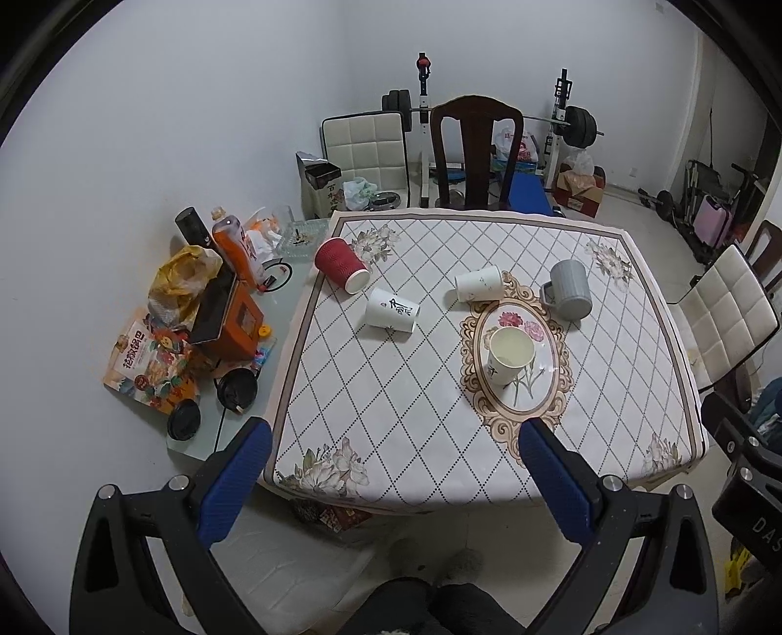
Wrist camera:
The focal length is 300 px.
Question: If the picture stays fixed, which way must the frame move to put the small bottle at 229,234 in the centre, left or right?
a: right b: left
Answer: b

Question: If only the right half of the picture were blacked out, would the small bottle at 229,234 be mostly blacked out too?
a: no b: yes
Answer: a

